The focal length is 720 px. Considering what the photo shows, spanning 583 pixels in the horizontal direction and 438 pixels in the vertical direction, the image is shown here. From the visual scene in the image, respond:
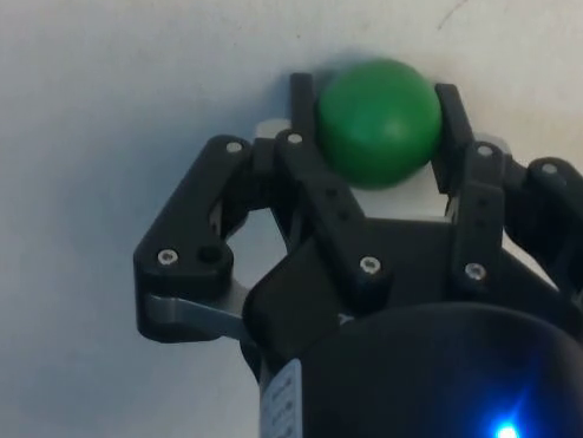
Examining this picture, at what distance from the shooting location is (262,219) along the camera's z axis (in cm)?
29.1

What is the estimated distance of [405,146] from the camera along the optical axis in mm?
216

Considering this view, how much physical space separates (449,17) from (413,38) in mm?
13

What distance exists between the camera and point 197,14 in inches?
9.21

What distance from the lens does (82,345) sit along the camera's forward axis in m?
0.340

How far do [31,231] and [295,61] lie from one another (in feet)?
0.431

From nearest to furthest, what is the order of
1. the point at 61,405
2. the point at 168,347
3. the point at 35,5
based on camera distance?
the point at 35,5 → the point at 168,347 → the point at 61,405

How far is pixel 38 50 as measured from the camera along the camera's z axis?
240 mm

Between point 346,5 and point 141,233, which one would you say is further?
point 141,233

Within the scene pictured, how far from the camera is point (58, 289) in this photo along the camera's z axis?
0.315 metres

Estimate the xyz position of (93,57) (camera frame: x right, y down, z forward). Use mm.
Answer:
(-67, -55, 243)

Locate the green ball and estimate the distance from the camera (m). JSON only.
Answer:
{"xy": [378, 139], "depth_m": 0.214}

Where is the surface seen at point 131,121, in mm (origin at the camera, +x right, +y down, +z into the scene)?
(-58, -35, 259)

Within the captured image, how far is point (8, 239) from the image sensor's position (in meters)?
0.295

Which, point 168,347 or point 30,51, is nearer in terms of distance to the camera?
point 30,51

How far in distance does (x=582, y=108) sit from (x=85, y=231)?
197 millimetres

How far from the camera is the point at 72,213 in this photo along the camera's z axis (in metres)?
0.287

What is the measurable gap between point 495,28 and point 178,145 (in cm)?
11.9
